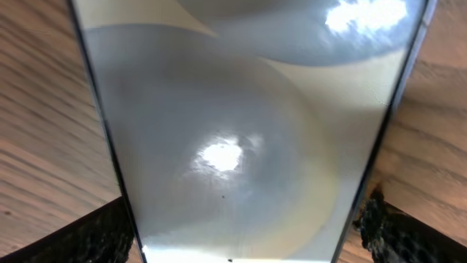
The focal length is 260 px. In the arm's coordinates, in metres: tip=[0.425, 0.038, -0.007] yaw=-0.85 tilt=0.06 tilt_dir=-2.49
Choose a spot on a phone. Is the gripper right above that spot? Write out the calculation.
Phone: at (249, 67)
Spot straight below the gripper: (251, 211)
Error right in the picture ~ 0.000 m
Error up in the picture ~ 0.055 m
Picture right, in the arm's axes = (cos(yaw), sin(yaw)) = (cos(-0.85), sin(-0.85)) = (0.660, -0.751)
Picture up, in the arm's axes = (-sin(yaw), cos(yaw)) = (0.751, 0.660)
Move = error right * picture right + error up * picture up = 0.000 * (0.660, -0.751) + 0.055 * (0.751, 0.660) = (0.041, 0.036) m
Goal = tip + move = (0.425, 0.038) + (0.041, 0.036) = (0.466, 0.074) m
Length of the move = sqrt(0.041**2 + 0.036**2) = 0.055 m
Lined up (within 0.02 m)? 0.055 >= 0.02, so no
